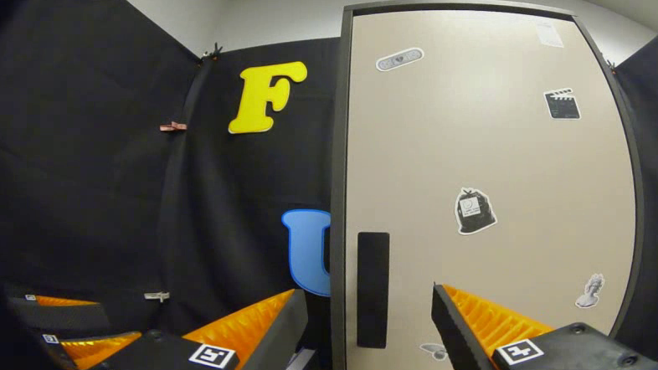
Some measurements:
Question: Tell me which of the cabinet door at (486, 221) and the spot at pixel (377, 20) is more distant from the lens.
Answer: spot at pixel (377, 20)

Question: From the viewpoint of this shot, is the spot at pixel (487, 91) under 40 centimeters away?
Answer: yes

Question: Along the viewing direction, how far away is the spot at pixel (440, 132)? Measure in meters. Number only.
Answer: 0.270

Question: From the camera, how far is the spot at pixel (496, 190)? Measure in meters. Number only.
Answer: 0.240

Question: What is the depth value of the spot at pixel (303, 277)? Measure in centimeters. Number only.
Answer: 76.3

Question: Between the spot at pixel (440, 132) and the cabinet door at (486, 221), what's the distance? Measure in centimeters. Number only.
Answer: 12.0

